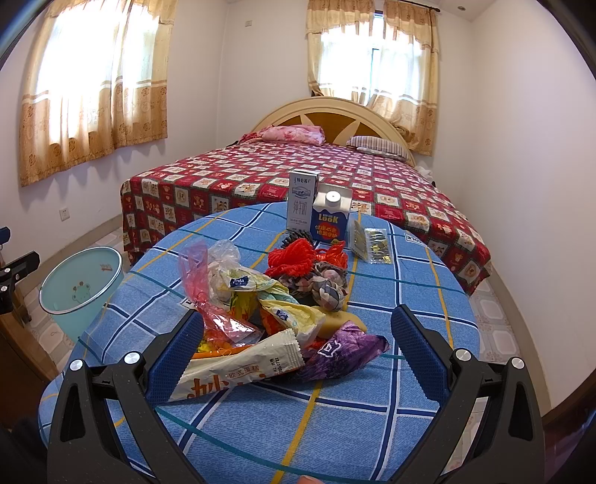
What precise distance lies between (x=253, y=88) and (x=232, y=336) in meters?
3.01

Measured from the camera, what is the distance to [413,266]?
39.8cm

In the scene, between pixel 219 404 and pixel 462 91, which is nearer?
pixel 219 404

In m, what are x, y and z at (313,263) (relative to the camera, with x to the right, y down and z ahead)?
(0.022, 0.024, 0.276)

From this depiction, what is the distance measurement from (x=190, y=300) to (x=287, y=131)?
219.0 centimetres

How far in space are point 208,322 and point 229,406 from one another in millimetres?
91

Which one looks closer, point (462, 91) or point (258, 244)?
point (258, 244)

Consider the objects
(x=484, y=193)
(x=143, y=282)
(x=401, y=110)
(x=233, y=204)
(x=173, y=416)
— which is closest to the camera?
(x=173, y=416)

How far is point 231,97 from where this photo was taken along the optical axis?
2483 mm

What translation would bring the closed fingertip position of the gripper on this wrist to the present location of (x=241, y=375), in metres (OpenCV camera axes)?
(-0.046, 0.075, 0.039)

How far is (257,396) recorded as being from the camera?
18.2cm

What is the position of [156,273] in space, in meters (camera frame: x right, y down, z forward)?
(-0.223, 0.047, 0.321)

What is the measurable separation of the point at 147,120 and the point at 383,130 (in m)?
2.43

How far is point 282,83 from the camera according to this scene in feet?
7.46

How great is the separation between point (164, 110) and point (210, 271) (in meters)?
2.27

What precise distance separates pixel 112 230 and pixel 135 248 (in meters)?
0.88

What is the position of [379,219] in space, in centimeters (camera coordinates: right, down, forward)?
(21.2, -6.1, 54.5)

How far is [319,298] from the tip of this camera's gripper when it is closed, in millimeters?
126

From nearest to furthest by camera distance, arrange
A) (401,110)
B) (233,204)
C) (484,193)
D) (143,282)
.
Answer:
(143,282)
(233,204)
(484,193)
(401,110)

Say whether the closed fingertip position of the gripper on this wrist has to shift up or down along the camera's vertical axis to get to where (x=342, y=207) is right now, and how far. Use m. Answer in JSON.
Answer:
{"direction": "up", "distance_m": 0.106}

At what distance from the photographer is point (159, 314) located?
0.25m

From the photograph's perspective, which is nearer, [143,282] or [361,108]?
[143,282]

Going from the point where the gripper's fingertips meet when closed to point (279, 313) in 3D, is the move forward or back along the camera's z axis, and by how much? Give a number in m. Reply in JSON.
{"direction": "forward", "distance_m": 0.086}

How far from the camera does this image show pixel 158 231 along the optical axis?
1013mm

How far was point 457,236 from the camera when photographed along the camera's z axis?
60.2cm

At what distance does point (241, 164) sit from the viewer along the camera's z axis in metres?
1.14

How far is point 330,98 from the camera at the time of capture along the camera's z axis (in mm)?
2188
